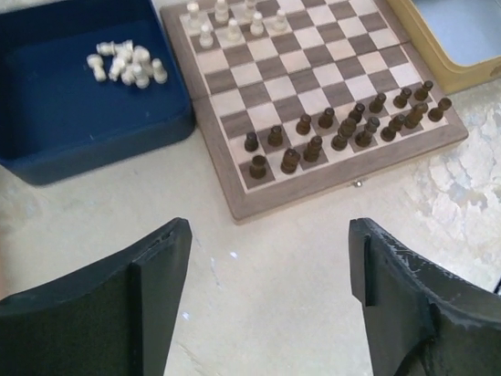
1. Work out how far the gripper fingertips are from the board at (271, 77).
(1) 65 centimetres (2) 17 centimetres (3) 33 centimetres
3
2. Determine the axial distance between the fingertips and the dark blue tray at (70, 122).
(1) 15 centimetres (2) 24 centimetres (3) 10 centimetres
2
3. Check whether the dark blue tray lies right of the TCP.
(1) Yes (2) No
2
